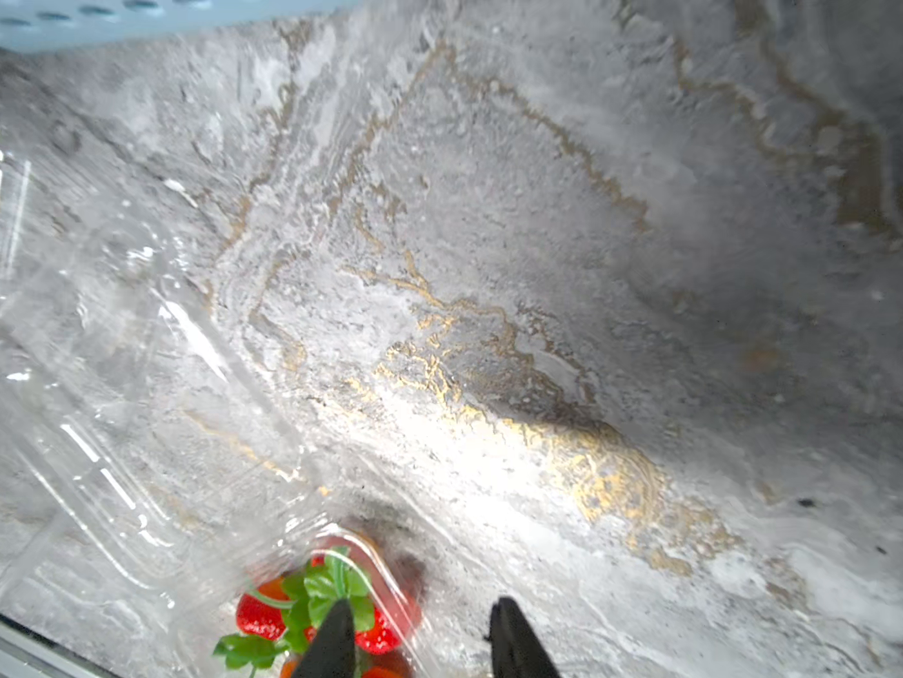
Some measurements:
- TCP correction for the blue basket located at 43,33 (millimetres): 119 left, then 117 up
